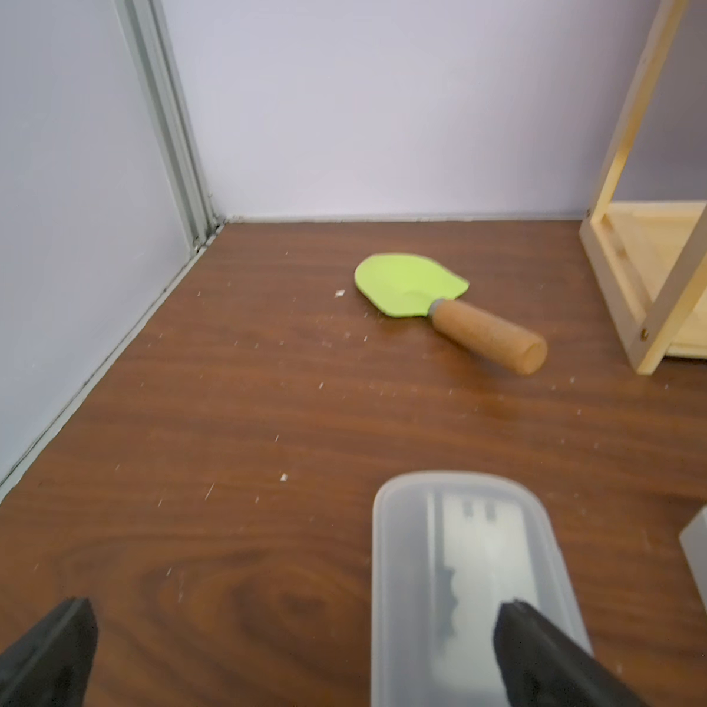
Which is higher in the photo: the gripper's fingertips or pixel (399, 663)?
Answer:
The gripper's fingertips are higher in the photo.
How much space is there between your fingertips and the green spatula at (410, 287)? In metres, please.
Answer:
The green spatula at (410, 287) is located 0.275 metres from the end effector's fingertips.
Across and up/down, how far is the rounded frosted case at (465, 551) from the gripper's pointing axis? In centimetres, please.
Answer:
In the gripper's frame, pointing the fingers straight at the rounded frosted case at (465, 551) calls for a shift of 7.5 centimetres to the right and 5.7 centimetres down.
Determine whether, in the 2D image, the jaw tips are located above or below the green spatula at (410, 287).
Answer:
In the 2D image, the jaw tips are below the green spatula at (410, 287).
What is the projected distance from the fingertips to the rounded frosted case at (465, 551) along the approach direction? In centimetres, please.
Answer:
The forward distance from the fingertips along the tool axis to the rounded frosted case at (465, 551) is 6.3 centimetres.
